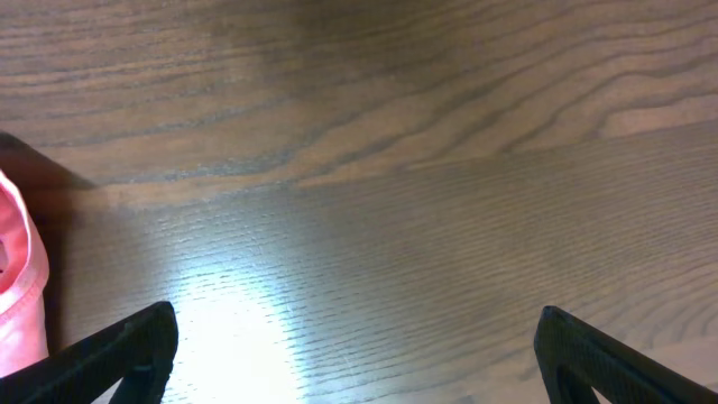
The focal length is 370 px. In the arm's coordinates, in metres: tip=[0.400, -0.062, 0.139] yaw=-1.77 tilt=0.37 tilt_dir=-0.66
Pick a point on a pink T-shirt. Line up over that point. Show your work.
Pink T-shirt: at (24, 256)
Going straight down, the gripper lands at: (318, 231)
Offset right in the image ≈ -0.167 m
Offset up in the image ≈ -0.008 m
Image right, in the arm's axes = (cos(yaw), sin(yaw)) = (cos(-1.77), sin(-1.77)) = (-0.198, -0.980)
Image up, in the arm's axes = (-sin(yaw), cos(yaw)) = (0.980, -0.198)
Move = offset right × image right + offset up × image up = -0.167 × (-0.198, -0.980) + (-0.008) × (0.980, -0.198) = (0.025, 0.165) m
Target = tip + move = (0.400, -0.062) + (0.025, 0.165) = (0.425, 0.103) m
Length of the move = √(0.025² + 0.165²) = 0.167 m
Lined up before moving (within 0.02 m)? 0.167 ≥ 0.02, so no
